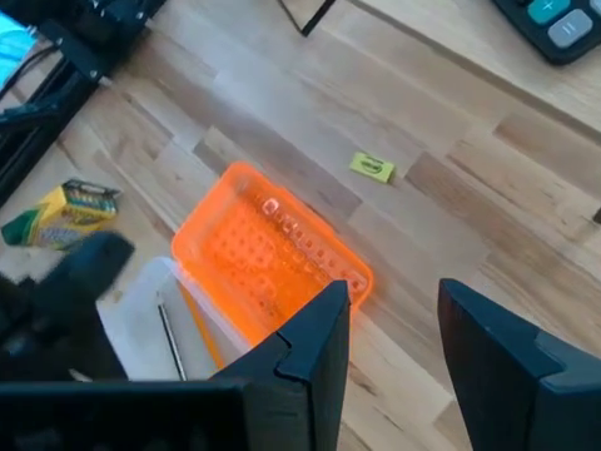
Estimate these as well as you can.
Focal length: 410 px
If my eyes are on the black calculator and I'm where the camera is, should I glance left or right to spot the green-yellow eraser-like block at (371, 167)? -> left
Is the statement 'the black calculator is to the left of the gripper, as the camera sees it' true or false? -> false
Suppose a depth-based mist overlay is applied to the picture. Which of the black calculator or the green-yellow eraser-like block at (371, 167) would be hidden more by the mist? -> the green-yellow eraser-like block
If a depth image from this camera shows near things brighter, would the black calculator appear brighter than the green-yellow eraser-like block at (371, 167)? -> yes
